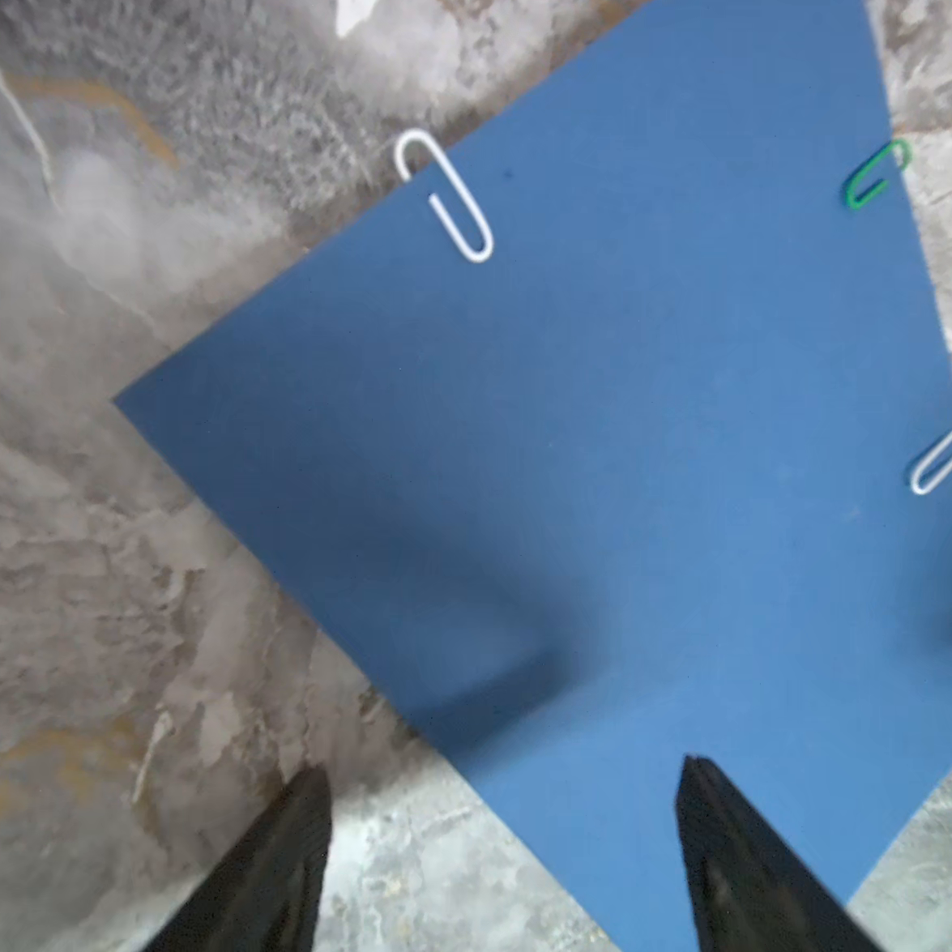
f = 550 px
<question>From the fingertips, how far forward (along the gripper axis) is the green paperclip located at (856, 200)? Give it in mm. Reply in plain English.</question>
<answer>Only counting the approach direction, the green paperclip located at (856, 200) is forward of the fingertip plane by 70 millimeters.</answer>
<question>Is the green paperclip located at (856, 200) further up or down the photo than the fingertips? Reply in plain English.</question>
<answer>The green paperclip located at (856, 200) is further up in the photo.</answer>
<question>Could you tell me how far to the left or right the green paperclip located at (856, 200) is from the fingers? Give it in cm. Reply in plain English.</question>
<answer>The left-right offset of the green paperclip located at (856, 200) with respect to the end effector is 7.7 centimeters to the right.</answer>
